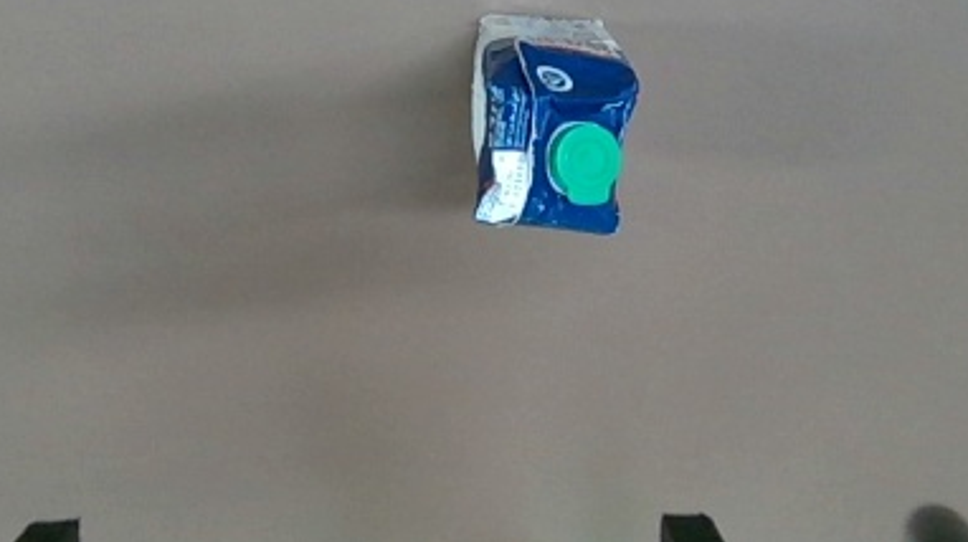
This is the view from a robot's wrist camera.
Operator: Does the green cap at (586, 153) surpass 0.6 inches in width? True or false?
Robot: True.
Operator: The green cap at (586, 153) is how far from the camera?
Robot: 0.422 metres.
